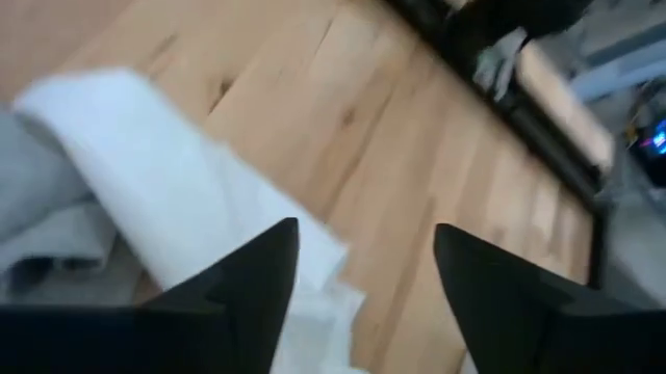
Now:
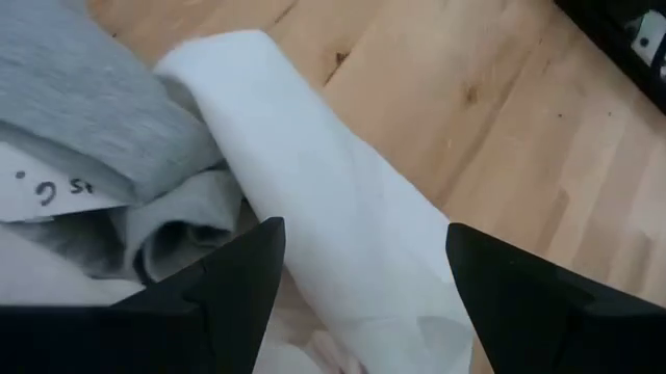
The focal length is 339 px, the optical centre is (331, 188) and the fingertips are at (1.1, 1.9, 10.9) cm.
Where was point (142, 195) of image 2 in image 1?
out of view
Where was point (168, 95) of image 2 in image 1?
[26, 132]
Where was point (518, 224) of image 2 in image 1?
[397, 227]
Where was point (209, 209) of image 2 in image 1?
[76, 240]
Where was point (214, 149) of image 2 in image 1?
[79, 182]
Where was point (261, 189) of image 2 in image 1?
[130, 218]
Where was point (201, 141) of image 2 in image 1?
[60, 174]
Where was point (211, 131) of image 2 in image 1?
[74, 165]
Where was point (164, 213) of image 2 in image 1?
[23, 248]
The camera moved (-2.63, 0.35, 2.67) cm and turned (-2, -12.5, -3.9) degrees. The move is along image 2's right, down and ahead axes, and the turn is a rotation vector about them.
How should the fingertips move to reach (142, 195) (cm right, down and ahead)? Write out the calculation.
In image 1: out of view, so can't triangulate
Depth by eye ~ 13.7 cm
Right of the camera = (x - centre x) * depth / focal length = (142 - 331) * 13.7 / 339 = -7.6 cm
Down from the camera = (y - centre y) * depth / focal length = (195 - 188) * 13.7 / 339 = 0.3 cm
From the fingertips = (right, down, depth) - fingertips = (-7.6, 0.3, 13.7) - (1.1, 1.9, 10.9) = (-8.7, -1.6, 2.8) cm
Between the fingers? no
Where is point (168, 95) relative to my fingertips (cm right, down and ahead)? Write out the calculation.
In image 1: (26, 132)
Lens distortion: small
With the camera's turn undone = (26, 132) rotated by (2, 12.5, 3.9) degrees = (142, 113)
Parallax in x = 142 - 168 = -26 px
Pixels from centre = 142 - 331 = -189 px
Depth = (focal length * move right - pixels from centre * move ahead) / parallax = (339 * (-2.63) - (-189) * 2.67) / (-26) = (-891.57 - (-504.63)) / (-26) = -386.94 / (-26) = 14.9 cm
Right of the camera = (x - centre x) * depth / focal length = (168 - 331) * 14.9 / 339 = -7.2 cm
Down from the camera = (y - centre y) * depth / focal length = (95 - 188) * 14.9 / 339 = -4.1 cm
From the fingertips = (right, down, depth) - fingertips = (-7.2, -4.1, 14.9) - (1.1, 1.9, 10.9) = (-8.3, -6.0, 4.0) cm
Between the fingers? no
